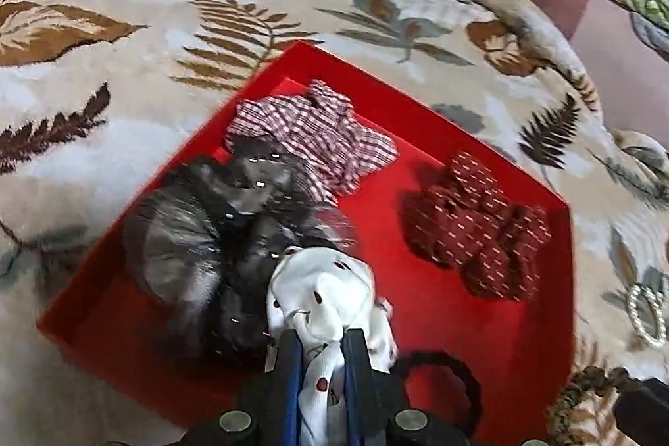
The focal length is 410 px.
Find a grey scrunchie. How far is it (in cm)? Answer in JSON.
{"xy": [208, 245], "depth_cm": 14.8}
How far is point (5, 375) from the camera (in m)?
0.131
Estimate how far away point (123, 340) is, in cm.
15.7
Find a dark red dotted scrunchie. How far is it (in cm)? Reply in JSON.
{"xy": [484, 225], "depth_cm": 21.9}
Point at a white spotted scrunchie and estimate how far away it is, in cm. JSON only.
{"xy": [326, 304], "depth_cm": 11.8}
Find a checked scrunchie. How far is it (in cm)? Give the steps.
Position in the image: (319, 133)
Edges: (251, 99), (378, 171)
Size in pixels = √((378 − 251)² + (171 − 99)²) = 146 px
Physical size ≈ 8.2 cm
Distance = focal length × physical size / size in pixels = 410 × 8.2 / 146 = 23.0 cm
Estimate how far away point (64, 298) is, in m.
0.130
